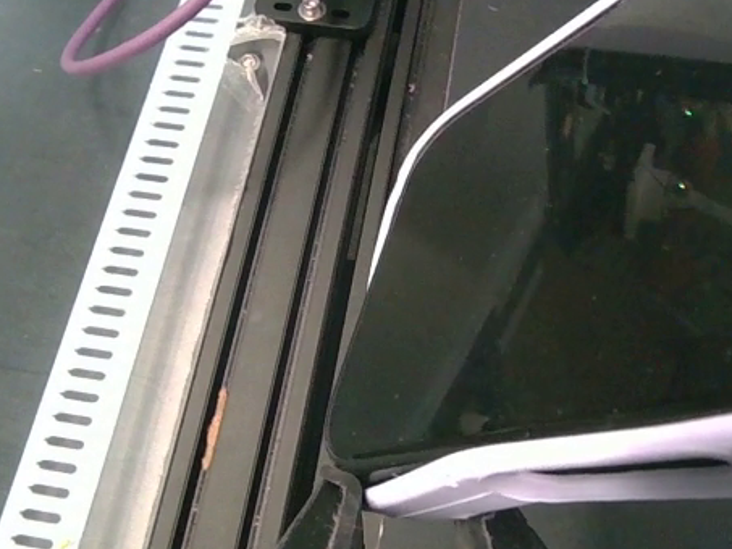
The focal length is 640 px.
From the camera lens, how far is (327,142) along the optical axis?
14.09 inches

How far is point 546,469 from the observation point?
0.06m

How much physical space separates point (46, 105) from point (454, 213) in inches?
13.56

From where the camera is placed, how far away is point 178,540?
0.935 ft

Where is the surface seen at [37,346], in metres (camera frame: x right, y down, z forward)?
(-0.163, 0.036, 0.319)

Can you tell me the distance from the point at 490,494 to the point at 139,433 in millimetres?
265

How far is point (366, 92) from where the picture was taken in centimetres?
36.8

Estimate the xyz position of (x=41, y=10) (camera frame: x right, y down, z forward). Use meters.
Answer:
(-0.200, -0.163, 0.398)

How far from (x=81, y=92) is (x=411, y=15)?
20.1 cm

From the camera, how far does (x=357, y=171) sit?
13.80 inches

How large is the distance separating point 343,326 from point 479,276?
233 millimetres

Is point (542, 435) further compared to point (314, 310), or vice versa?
point (314, 310)

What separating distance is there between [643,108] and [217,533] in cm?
26.7

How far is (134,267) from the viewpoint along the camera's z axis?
33.2cm

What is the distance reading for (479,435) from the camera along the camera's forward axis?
74mm

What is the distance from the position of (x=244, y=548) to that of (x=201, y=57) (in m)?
0.27

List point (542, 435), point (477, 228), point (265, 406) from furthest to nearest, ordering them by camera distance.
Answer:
point (265, 406) > point (477, 228) > point (542, 435)

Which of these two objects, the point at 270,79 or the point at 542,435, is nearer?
the point at 542,435

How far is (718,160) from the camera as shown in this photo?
2.58 inches

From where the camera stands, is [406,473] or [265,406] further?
[265,406]

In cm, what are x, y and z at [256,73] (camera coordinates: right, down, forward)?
(-6.4, -11.7, 37.3)

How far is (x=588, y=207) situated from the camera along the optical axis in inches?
3.11

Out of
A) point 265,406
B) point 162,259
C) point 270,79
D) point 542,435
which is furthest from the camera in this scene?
point 270,79
